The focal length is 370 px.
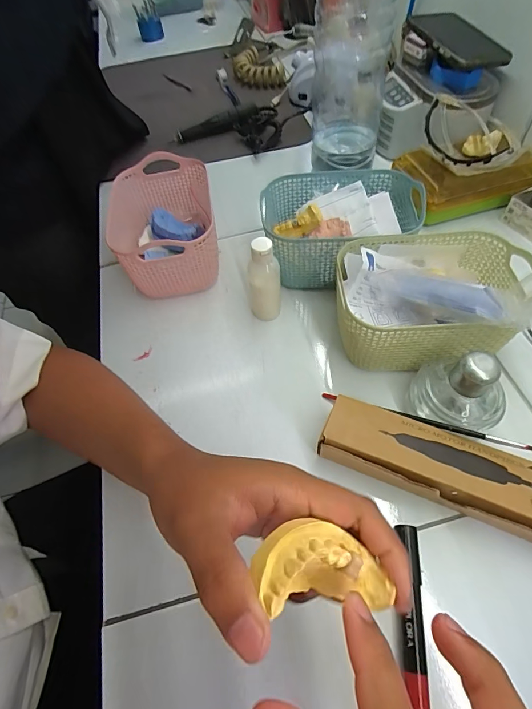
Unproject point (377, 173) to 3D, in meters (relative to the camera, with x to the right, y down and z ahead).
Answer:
(0.131, -0.212, 0.439)

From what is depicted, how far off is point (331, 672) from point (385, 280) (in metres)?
0.330

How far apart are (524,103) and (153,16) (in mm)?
1025

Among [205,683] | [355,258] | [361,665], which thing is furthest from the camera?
[355,258]

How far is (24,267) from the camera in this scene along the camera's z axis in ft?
2.235

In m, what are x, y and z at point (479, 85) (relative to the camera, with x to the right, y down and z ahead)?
(0.284, -0.357, 0.497)

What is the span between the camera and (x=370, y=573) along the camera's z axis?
179mm

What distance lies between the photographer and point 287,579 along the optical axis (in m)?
0.147

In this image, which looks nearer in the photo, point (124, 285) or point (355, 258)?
point (355, 258)

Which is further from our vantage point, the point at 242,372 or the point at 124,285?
the point at 124,285

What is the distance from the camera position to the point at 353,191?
0.443m

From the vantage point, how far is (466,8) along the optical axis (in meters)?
0.656

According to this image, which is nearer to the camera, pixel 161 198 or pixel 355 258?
pixel 355 258

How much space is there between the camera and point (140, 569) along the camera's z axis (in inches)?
12.63

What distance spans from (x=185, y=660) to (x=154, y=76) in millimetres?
1050

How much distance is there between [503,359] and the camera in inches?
15.13

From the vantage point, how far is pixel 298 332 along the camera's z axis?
426 mm

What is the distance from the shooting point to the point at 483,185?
471mm

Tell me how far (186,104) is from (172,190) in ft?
1.410

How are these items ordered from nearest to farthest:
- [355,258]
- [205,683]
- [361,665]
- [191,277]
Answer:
[361,665], [205,683], [355,258], [191,277]

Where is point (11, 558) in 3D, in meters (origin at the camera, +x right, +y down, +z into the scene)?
(-0.245, 0.196, 0.360)

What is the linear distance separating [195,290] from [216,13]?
3.723ft

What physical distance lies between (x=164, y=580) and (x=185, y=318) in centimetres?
26.9
